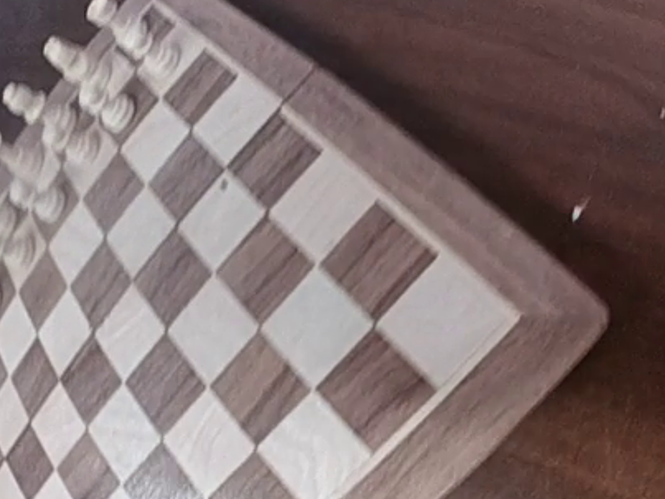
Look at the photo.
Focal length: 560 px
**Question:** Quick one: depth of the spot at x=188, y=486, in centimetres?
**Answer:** 19.3 centimetres

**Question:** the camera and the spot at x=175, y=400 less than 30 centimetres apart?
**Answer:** yes

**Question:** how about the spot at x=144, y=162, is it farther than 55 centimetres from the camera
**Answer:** no

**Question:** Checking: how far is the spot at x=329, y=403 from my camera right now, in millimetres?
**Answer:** 180 millimetres

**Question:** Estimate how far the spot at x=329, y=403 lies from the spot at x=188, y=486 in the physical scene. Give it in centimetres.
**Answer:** 6.6 centimetres

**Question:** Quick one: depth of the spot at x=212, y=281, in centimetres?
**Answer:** 20.9 centimetres

